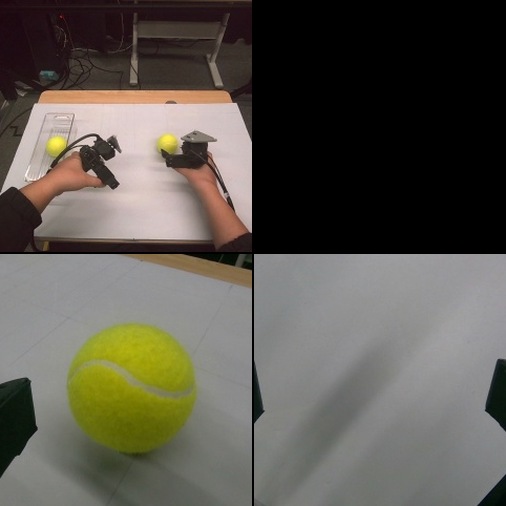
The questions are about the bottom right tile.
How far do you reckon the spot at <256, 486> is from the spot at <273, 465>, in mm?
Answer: 21
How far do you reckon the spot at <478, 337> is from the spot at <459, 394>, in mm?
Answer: 44
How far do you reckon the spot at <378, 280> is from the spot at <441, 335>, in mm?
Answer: 59
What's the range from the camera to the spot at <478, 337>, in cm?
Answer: 17.4
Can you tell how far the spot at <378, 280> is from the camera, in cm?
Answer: 15.6
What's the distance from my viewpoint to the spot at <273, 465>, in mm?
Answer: 163
